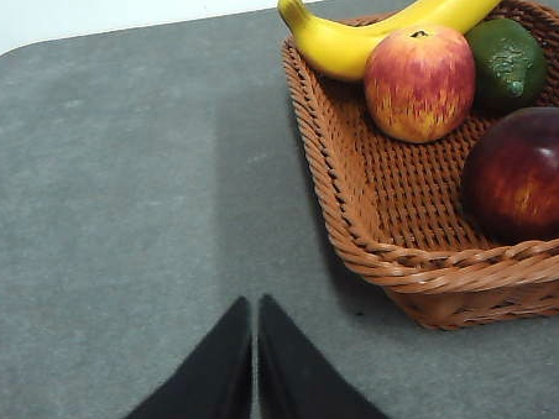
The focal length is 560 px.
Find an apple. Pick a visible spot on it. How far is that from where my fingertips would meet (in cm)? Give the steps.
Where the fingertips would meet: at (260, 312), depth ≈ 12.3 cm
Apple: at (419, 84), depth ≈ 34.2 cm
Ahead = object depth - fingertip depth = 34.2 - 12.3 = 21.9 cm
Right of the fingertips ≈ 9.9 cm
Down from the fingertips ≈ -8.6 cm
Total distance = √(ahead² + right² + down²) = √(21.9² + 9.9² + (-8.6)²) = 25.5 cm
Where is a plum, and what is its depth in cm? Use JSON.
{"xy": [532, 173], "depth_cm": 25.7}
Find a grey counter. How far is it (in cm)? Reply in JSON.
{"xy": [97, 226], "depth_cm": 36.2}
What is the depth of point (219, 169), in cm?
40.2
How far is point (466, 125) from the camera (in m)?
0.39
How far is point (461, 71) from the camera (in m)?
0.35
